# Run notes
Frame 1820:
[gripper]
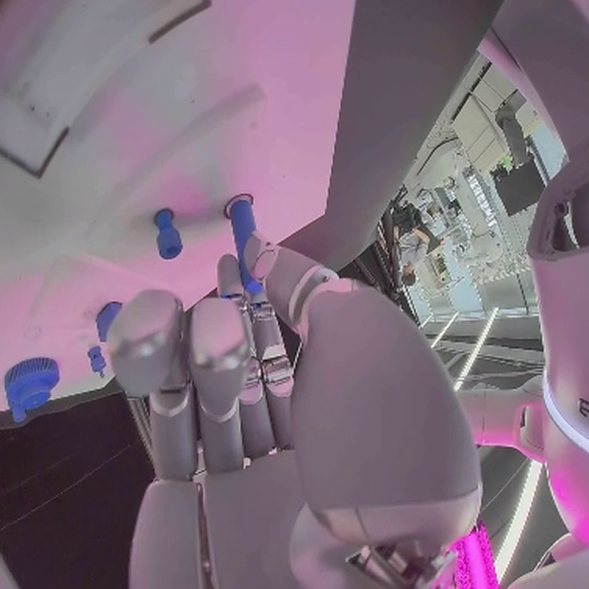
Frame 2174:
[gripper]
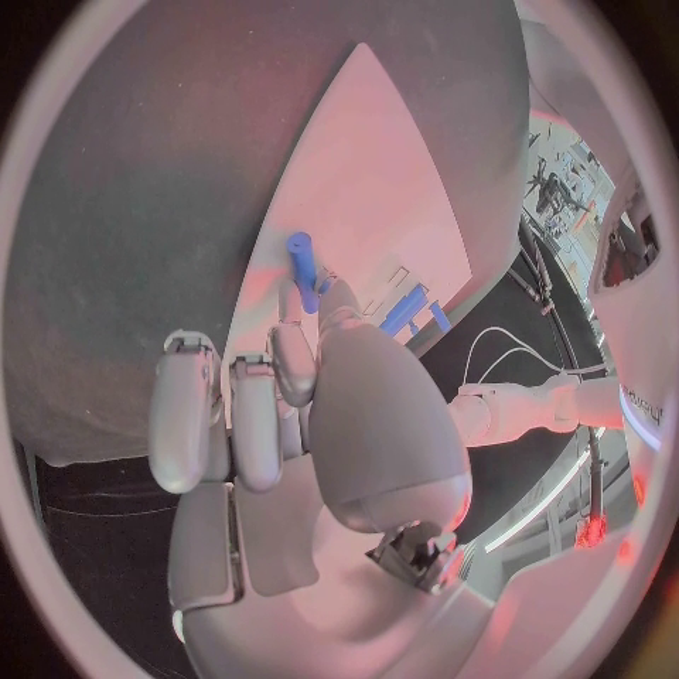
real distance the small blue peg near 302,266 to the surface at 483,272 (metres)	0.455
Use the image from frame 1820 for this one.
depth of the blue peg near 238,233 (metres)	0.133
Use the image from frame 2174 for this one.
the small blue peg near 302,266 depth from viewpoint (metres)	0.110
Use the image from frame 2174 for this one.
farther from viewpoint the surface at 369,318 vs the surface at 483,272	surface at 483,272
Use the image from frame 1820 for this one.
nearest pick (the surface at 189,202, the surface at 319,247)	surface at 189,202
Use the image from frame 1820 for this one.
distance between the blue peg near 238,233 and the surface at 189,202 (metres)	0.034
